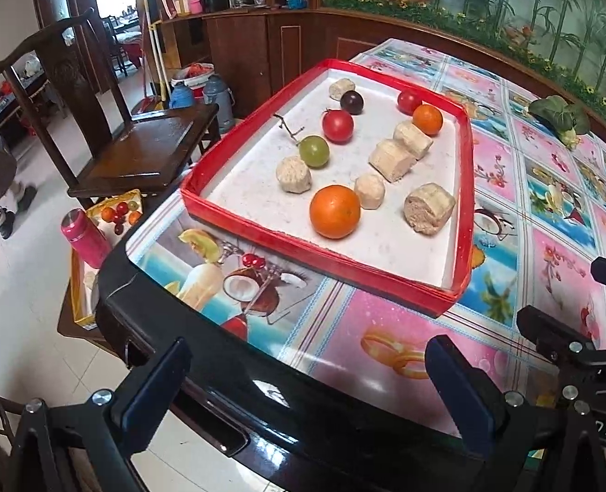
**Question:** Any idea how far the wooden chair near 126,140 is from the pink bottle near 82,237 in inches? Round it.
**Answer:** 19 inches

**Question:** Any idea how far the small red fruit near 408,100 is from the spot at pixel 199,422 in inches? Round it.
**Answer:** 14 inches

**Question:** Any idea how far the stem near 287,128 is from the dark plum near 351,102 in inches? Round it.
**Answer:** 3 inches

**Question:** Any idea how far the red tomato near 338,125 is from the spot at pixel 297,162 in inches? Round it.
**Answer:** 3 inches

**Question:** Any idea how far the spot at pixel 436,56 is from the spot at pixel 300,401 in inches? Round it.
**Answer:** 27 inches

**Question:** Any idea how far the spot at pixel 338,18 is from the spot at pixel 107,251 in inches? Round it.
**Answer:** 54 inches

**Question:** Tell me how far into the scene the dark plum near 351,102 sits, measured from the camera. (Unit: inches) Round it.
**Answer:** 11 inches

